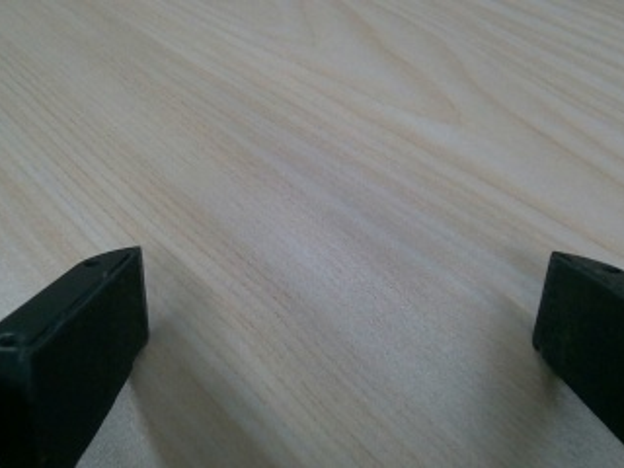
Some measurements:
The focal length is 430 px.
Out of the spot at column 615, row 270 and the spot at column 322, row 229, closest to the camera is the spot at column 615, row 270.
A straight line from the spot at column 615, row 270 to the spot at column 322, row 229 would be 2.5 inches long.
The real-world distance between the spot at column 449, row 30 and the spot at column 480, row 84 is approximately 1.1 inches.
